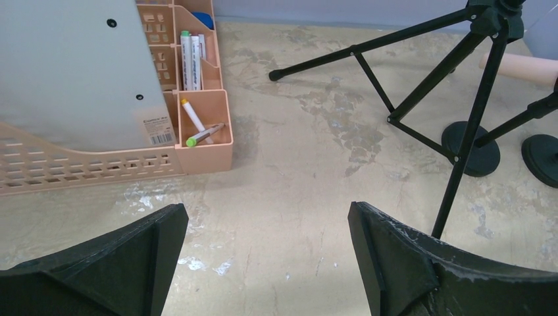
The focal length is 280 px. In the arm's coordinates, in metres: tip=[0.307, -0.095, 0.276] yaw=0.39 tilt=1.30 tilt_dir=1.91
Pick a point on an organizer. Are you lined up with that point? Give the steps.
Organizer: pixel (41, 167)
Going straight down, the gripper lands at: (242, 265)
Offset right in the picture ≈ -0.237 m
Offset up in the picture ≈ 0.091 m
Picture right, in the arm's axes = (cos(yaw), sin(yaw)) = (cos(0.39), sin(0.39)) = (0.925, 0.380)
Picture up, in the arm's axes = (-sin(yaw), cos(yaw)) = (-0.380, 0.925)
Move = offset right · picture right + offset up · picture up = -0.237 · (0.925, 0.380) + 0.091 · (-0.380, 0.925) = (-0.254, -0.006) m
Goal = tip + move = (0.307, -0.095) + (-0.254, -0.006) = (0.053, -0.101) m
Length of the move = √((-0.254)² + (-0.006)²) = 0.254 m
Lined up (within 0.02 m)? 0.254 ≥ 0.02, so no
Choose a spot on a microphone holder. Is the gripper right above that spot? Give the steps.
Microphone holder: pixel (493, 16)
Going straight down, the gripper lands at: (242, 265)
Offset right in the picture ≈ 0.229 m
Offset up in the picture ≈ 0.217 m
Picture right, in the arm's axes = (cos(yaw), sin(yaw)) = (cos(0.39), sin(0.39)) = (0.925, 0.380)
Picture up, in the arm's axes = (-sin(yaw), cos(yaw)) = (-0.380, 0.925)
Move = offset right · picture right + offset up · picture up = 0.229 · (0.925, 0.380) + 0.217 · (-0.380, 0.925) = (0.129, 0.288) m
Goal = tip + move = (0.307, -0.095) + (0.129, 0.288) = (0.436, 0.193) m
Length of the move = √(0.129² + 0.288²) = 0.316 m
Lined up (within 0.02 m)? 0.316 ≥ 0.02, so no
